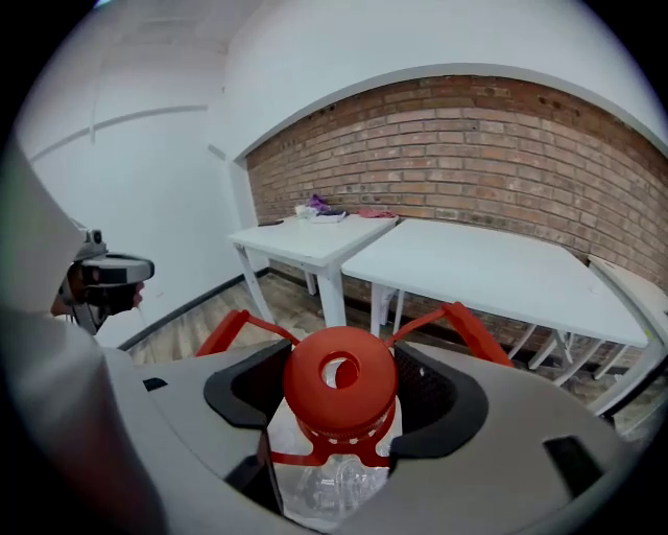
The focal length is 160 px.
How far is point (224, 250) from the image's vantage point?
162.0cm

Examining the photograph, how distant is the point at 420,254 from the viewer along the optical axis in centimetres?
37.3

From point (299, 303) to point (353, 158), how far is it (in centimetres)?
122.4

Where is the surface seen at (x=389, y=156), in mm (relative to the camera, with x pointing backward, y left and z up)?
(-676, -252, 547)

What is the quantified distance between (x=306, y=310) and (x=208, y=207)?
4.983 feet

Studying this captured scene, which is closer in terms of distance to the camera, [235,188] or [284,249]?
[284,249]

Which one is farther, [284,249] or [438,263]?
[284,249]

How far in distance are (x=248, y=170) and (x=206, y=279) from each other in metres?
1.322

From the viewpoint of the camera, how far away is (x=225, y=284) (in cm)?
169.5

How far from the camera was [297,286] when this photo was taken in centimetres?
166.3

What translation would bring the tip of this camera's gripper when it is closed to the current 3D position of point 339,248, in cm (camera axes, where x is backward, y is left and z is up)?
(-32.1, -0.8, 10.2)

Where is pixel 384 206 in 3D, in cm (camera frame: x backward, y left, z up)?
(-80.9, -24.5, 32.3)

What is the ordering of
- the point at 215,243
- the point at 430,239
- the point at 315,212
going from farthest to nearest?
the point at 215,243, the point at 315,212, the point at 430,239

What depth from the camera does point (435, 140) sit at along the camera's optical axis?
0.524 m

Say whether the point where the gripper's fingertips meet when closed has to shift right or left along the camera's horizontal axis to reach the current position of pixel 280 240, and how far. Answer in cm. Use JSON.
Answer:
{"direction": "left", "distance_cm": 21.2}

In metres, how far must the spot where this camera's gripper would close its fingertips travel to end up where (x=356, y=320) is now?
1.120

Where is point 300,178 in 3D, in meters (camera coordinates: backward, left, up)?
(-1.082, 0.295, 0.661)

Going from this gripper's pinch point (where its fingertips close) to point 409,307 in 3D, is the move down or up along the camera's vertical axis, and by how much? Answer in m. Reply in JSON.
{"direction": "down", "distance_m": 0.220}

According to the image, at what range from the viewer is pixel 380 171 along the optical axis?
0.740 metres

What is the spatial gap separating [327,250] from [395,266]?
0.602ft

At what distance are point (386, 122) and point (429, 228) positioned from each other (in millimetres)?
569

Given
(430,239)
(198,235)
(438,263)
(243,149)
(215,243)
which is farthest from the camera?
(215,243)

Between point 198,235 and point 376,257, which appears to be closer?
point 376,257

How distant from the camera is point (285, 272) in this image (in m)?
1.777

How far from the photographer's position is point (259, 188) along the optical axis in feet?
4.789

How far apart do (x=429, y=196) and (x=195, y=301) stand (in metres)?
2.320

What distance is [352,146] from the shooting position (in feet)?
2.495
